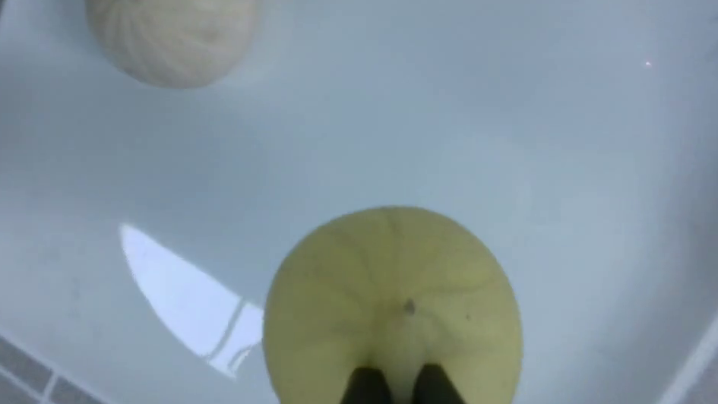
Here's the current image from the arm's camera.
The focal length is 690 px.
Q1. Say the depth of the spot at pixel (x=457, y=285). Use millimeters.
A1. 134

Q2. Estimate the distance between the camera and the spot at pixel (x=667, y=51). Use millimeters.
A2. 201

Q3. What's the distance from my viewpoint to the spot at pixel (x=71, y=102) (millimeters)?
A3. 255

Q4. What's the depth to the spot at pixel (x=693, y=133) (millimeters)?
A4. 203

